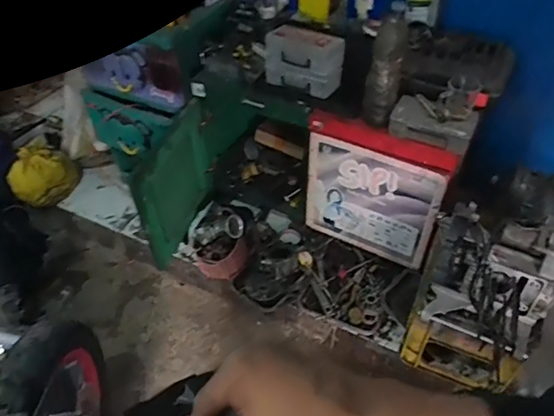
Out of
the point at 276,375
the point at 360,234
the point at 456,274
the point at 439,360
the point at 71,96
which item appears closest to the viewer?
the point at 276,375

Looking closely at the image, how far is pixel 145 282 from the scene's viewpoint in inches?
66.72

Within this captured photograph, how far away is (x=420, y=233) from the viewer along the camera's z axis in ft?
4.380

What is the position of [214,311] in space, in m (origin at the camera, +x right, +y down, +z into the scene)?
(-0.207, 0.341, 1.564)

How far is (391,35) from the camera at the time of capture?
1.053 metres

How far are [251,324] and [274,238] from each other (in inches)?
11.75

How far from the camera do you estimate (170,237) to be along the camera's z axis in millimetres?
1444

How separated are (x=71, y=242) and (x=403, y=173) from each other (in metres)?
1.234

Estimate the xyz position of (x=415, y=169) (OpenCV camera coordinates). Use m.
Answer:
(0.350, -0.098, 1.204)

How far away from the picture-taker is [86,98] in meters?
1.553

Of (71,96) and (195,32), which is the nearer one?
(195,32)

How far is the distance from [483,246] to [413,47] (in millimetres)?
499

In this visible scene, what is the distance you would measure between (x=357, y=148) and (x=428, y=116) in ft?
0.672

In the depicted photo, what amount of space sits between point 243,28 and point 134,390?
1158mm

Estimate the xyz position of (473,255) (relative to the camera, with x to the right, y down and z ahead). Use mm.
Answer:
(425, 102, 1025)

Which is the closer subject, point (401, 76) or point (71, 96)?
point (401, 76)

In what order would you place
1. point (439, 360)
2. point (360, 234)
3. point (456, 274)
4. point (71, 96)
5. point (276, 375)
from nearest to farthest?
point (276, 375) → point (456, 274) → point (439, 360) → point (360, 234) → point (71, 96)

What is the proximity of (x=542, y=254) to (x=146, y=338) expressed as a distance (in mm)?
1164

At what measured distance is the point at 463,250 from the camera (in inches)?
41.04

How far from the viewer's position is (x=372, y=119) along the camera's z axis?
118.3 centimetres

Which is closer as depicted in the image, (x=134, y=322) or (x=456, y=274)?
(x=456, y=274)

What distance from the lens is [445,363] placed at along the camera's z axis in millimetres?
1330

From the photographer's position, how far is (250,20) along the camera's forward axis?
1.416m
